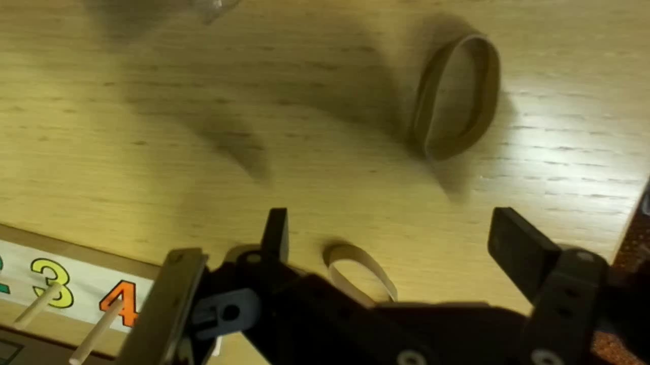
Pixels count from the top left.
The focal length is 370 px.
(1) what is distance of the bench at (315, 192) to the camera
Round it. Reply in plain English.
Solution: The bench at (315, 192) sits 0.19 m from the camera.
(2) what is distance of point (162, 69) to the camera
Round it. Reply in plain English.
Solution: Point (162, 69) sits 0.17 m from the camera.
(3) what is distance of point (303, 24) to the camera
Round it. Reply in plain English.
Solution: Point (303, 24) sits 0.16 m from the camera.
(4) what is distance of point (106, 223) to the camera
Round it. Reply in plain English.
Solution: Point (106, 223) sits 0.21 m from the camera.
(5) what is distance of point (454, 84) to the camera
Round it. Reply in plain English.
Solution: Point (454, 84) sits 0.16 m from the camera.
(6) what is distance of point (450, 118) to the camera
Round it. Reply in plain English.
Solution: Point (450, 118) sits 0.16 m from the camera.
